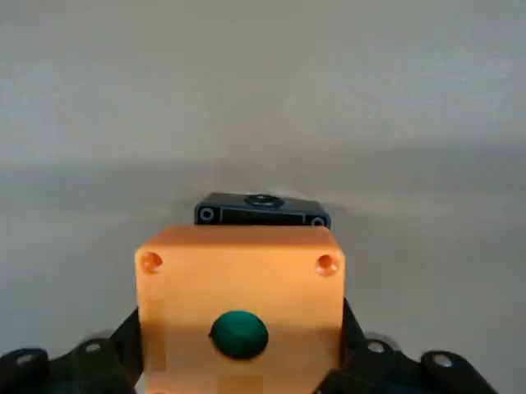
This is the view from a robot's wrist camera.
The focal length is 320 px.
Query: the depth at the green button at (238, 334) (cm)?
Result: Approximately 11.7 cm.
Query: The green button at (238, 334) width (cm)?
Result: Just about 2.0 cm.
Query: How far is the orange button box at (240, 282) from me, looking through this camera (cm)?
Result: 11.4 cm.
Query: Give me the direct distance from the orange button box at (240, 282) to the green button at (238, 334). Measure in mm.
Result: Best guess: 20 mm.
